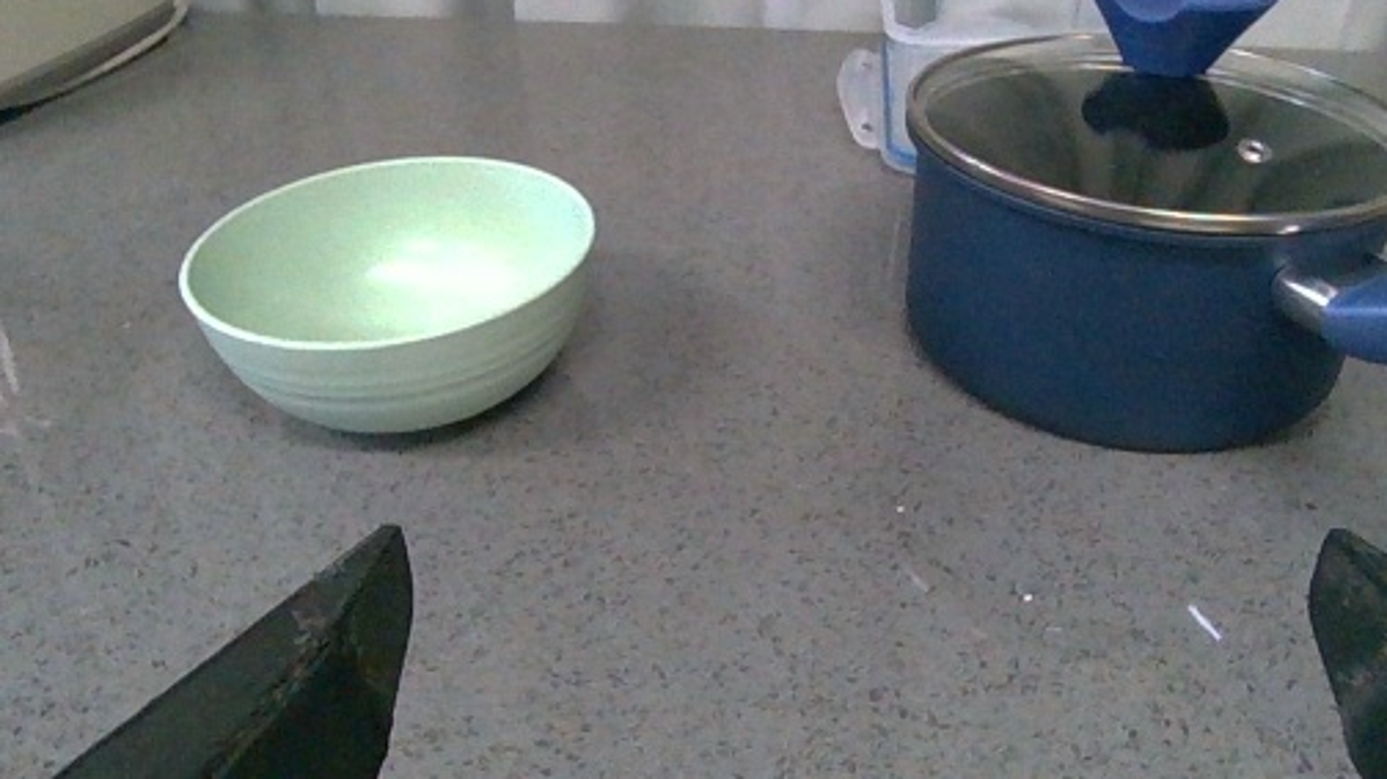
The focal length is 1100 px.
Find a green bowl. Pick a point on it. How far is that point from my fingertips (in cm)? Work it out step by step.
Where the fingertips would meet: at (836, 556), depth ≈ 10.0 cm
Green bowl: at (392, 295), depth ≈ 42.9 cm
Forward = object depth - fingertip depth = 42.9 - 10.0 = 32.9 cm
Right of the fingertips ≈ -14.8 cm
Down from the fingertips ≈ -2.8 cm
Total distance = √(forward² + right² + down²) = √(32.9² + (-14.8)² + (-2.8)²) = 36.2 cm
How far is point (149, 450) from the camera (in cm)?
36.6
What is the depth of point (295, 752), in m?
0.078
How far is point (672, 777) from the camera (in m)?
0.259
